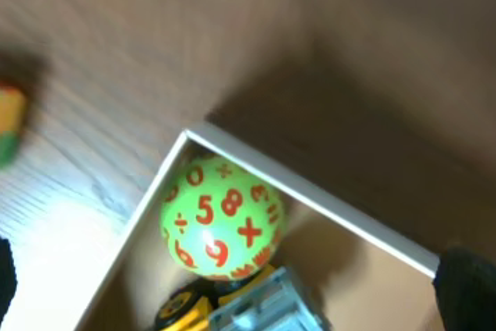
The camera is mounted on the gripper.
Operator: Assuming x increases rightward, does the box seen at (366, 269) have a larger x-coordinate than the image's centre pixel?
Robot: yes
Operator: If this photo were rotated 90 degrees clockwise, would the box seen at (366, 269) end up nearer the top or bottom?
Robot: bottom
